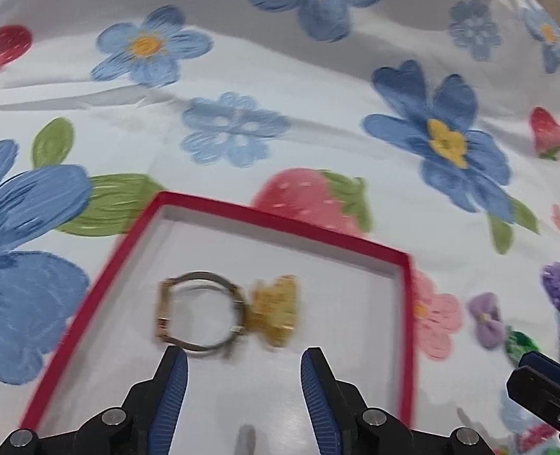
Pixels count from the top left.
How much distance separates the camera from the spot at (x=298, y=128), in cm? Reply in plain English. -> 34.6 cm, roughly.
How much distance separates the camera from the spot at (x=354, y=375), in cm? Reply in plain English. -> 19.7 cm, roughly.
How much distance separates the camera from the spot at (x=197, y=42), in cm? Reply in plain English. -> 34.8 cm, roughly.
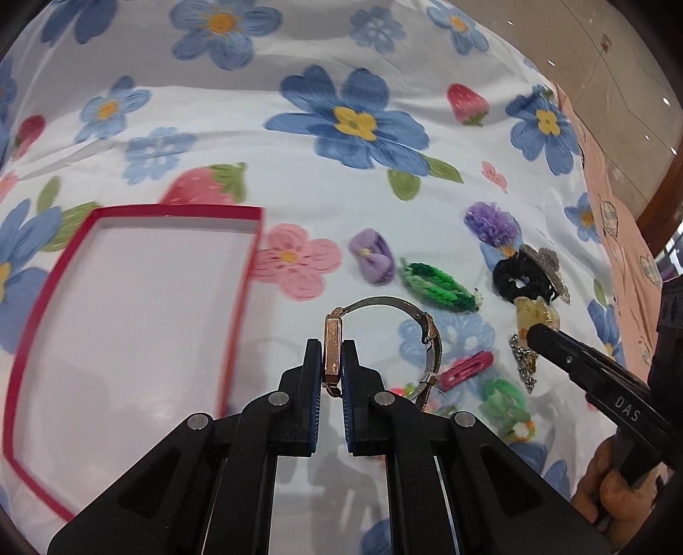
How much distance separates the camera from the spot at (x=310, y=446), in cm? Reply in plain English. -> 6.6 cm, roughly.
How much distance separates the camera from the spot at (x=523, y=419), in cm? Reply in plain English. -> 14.8 cm, roughly.
How much distance separates the camera from the spot at (x=168, y=159), in cm? Reply in plain English. -> 27.4 cm, roughly.
